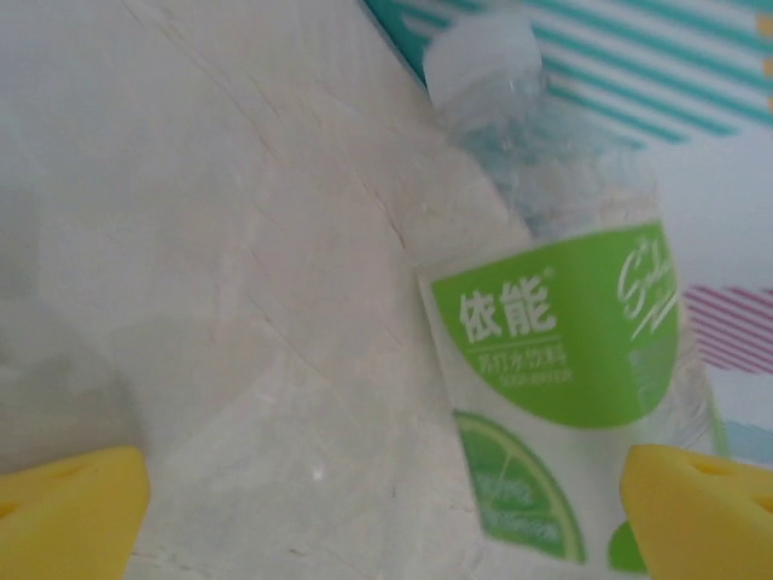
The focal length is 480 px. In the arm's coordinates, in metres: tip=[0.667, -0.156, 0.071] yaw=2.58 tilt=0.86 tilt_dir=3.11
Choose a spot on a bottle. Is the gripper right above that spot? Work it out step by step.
Bottle: pixel (568, 353)
Going straight down, the gripper lands at: (274, 424)
Offset right in the picture ≈ 0.048 m
Offset up in the picture ≈ 0.018 m
Picture right, in the arm's axes = (cos(yaw), sin(yaw)) = (cos(2.58), sin(2.58)) = (-0.846, 0.533)
Picture up, in the arm's axes = (-sin(yaw), cos(yaw)) = (-0.533, -0.846)
Move = offset right · picture right + offset up · picture up = 0.048 · (-0.846, 0.533) + 0.018 · (-0.533, -0.846) = (-0.050, 0.010) m
Target = tip + move = (0.667, -0.156) + (-0.050, 0.010) = (0.617, -0.146) m
Length of the move = √((-0.050)² + 0.010²) = 0.051 m
Lined up (within 0.02 m)? 0.051 ≥ 0.02, so no
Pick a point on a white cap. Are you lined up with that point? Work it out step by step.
White cap: pixel (487, 42)
Going straight down, the gripper lands at: (274, 424)
Offset right in the picture ≈ 0.059 m
Offset up in the picture ≈ 0.104 m
Picture right, in the arm's axes = (cos(yaw), sin(yaw)) = (cos(2.58), sin(2.58)) = (-0.846, 0.533)
Picture up, in the arm's axes = (-sin(yaw), cos(yaw)) = (-0.533, -0.846)
Move = offset right · picture right + offset up · picture up = 0.059 · (-0.846, 0.533) + 0.104 · (-0.533, -0.846) = (-0.105, -0.057) m
Target = tip + move = (0.667, -0.156) + (-0.105, -0.057) = (0.562, -0.213) m
Length of the move = √((-0.105)² + (-0.057)²) = 0.119 m
Lined up (within 0.02 m)? 0.119 ≥ 0.02, so no
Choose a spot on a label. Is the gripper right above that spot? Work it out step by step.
Label: pixel (564, 325)
Going straight down, the gripper lands at: (274, 424)
Offset right in the picture ≈ 0.046 m
Offset up in the picture ≈ 0.026 m
Picture right, in the arm's axes = (cos(yaw), sin(yaw)) = (cos(2.58), sin(2.58)) = (-0.846, 0.533)
Picture up, in the arm's axes = (-sin(yaw), cos(yaw)) = (-0.533, -0.846)
Move = offset right · picture right + offset up · picture up = 0.046 · (-0.846, 0.533) + 0.026 · (-0.533, -0.846) = (-0.053, 0.003) m
Target = tip + move = (0.667, -0.156) + (-0.053, 0.003) = (0.614, -0.153) m
Length of the move = √((-0.053)² + 0.003²) = 0.053 m
Lined up (within 0.02 m)? 0.053 ≥ 0.02, so no
